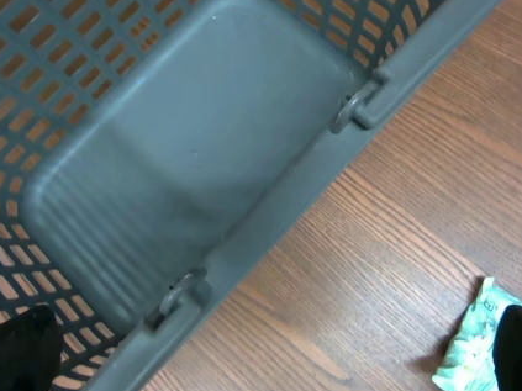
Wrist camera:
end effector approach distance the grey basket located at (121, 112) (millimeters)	370
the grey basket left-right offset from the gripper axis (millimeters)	left by 155
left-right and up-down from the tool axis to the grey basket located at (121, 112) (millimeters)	left by 155 and down by 48
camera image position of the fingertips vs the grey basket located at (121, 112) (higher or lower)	lower
